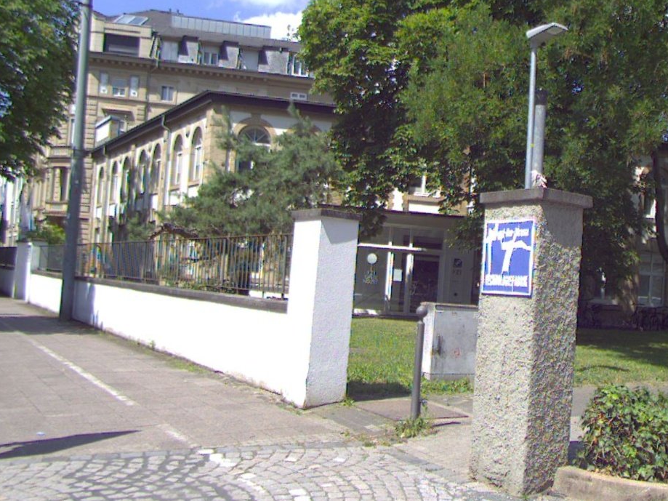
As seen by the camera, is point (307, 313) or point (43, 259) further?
point (43, 259)

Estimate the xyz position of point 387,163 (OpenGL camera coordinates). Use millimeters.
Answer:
(1743, 2697, -23052)

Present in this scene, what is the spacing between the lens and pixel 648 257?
97.1 ft

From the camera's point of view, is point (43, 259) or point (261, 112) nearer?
point (43, 259)

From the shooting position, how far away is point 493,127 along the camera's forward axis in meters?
13.6

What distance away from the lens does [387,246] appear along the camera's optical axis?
1050 inches

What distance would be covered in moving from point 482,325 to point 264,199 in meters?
15.7

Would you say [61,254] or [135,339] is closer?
[135,339]

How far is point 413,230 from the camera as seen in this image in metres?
29.3

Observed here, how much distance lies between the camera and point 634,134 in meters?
9.93

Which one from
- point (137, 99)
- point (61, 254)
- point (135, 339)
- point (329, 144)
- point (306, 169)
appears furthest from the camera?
point (137, 99)

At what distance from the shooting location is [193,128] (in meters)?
30.6

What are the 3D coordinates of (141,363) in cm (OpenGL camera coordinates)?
(-251, -144, -986)

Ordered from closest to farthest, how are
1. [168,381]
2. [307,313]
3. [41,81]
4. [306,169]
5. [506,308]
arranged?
[506,308]
[307,313]
[168,381]
[306,169]
[41,81]

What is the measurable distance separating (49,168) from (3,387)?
51.1m

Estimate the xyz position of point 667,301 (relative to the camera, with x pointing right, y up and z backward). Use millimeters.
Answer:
(13831, -2012, -28204)

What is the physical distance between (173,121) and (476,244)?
95.1 feet

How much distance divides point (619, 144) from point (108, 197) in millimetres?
35478

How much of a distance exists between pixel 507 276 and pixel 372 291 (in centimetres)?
2383

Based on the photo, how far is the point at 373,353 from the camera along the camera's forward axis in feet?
35.1

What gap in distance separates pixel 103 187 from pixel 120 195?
360 centimetres

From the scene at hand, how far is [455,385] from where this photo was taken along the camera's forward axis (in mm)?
8650

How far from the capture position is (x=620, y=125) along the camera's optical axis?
10.5m
